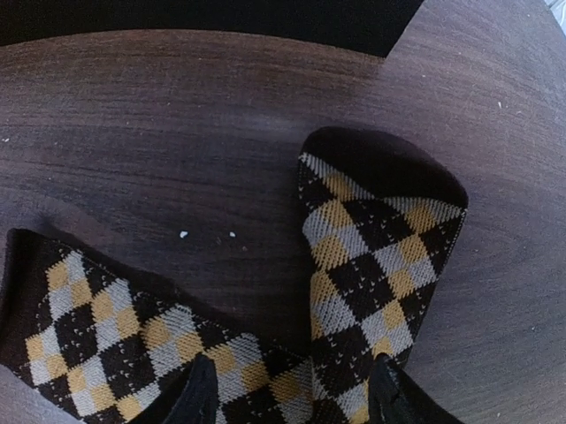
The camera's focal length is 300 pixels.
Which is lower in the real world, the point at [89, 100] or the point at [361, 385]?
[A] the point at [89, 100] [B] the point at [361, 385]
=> A
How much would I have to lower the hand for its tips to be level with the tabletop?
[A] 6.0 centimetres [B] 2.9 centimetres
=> B
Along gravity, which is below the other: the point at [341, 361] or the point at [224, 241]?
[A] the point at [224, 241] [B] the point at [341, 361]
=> A
